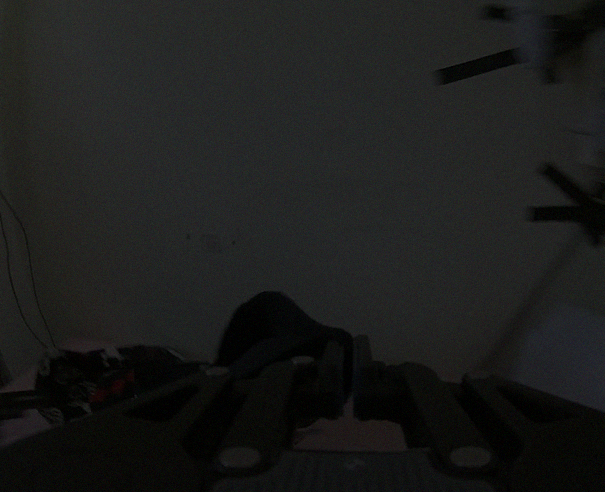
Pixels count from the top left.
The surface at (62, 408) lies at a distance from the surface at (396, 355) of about 55.4 cm.
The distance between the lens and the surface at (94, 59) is 55.7 cm.
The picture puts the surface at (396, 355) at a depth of 54.0 cm.
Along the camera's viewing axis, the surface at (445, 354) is 51.1 cm out.
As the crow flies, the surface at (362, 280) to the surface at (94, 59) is 57.9 cm.
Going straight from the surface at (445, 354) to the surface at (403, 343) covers 6.3 cm.
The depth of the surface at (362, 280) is 52.1 cm.
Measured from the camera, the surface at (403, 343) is 53.0 cm away.
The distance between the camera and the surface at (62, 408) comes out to 52.5 cm.
